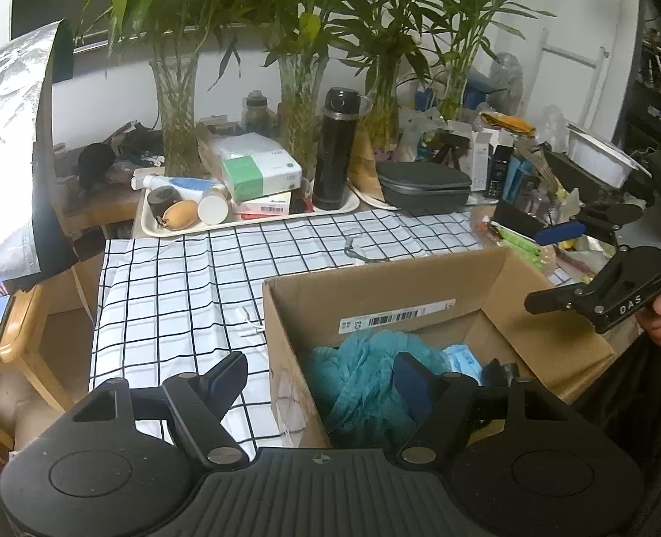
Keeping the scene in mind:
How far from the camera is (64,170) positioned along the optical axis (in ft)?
2.498

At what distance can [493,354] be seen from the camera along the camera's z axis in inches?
13.64

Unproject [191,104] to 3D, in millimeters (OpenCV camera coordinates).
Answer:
(-283, -341, 570)

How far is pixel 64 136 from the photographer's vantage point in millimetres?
827

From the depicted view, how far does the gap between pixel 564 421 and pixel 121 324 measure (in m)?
0.462

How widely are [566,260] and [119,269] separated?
36.36 inches

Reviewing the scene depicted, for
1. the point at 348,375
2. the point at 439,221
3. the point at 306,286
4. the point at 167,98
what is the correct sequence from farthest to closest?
1. the point at 439,221
2. the point at 167,98
3. the point at 306,286
4. the point at 348,375

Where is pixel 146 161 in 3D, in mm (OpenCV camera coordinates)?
(-492, -295, 752)

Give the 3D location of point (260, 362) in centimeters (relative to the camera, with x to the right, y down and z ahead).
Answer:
(-8.1, 10.9, 36.2)

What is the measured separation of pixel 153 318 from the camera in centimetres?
38.8

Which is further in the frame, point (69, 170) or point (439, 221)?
point (69, 170)

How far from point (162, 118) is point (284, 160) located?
277mm

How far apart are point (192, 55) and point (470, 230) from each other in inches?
26.63

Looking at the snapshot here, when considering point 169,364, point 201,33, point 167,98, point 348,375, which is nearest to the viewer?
point 348,375

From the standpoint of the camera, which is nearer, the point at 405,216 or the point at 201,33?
the point at 201,33

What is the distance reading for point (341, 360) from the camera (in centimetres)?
21.8

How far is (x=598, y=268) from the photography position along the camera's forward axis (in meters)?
0.583

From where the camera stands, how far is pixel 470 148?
0.745 metres

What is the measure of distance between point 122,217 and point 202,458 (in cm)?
92.5

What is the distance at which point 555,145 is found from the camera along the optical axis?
0.844m

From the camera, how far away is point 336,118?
1.771ft

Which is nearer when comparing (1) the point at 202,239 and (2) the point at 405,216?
(1) the point at 202,239

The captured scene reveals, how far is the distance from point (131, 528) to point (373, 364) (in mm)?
182
